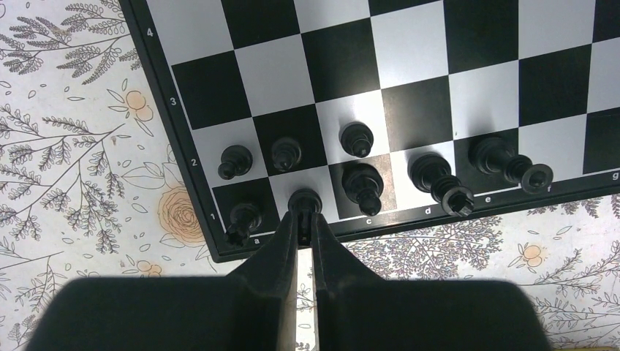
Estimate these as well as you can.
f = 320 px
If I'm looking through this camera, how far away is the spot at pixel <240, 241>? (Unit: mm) 146 millimeters
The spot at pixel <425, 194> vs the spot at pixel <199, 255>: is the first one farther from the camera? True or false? false
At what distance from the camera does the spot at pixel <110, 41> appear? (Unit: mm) 160 millimeters
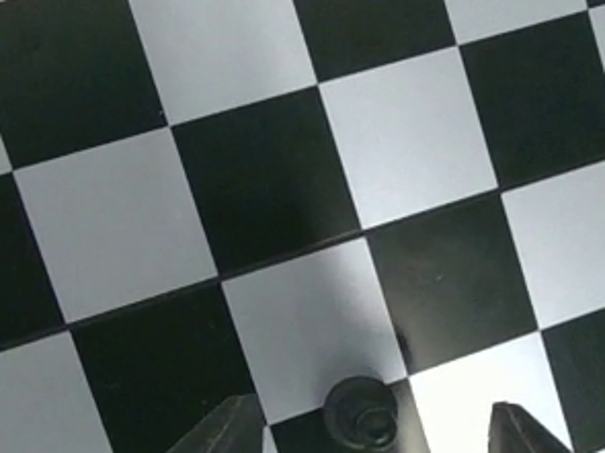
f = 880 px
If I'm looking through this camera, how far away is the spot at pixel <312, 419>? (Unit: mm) 186 millimeters
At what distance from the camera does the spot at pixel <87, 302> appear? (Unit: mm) 182 millimeters
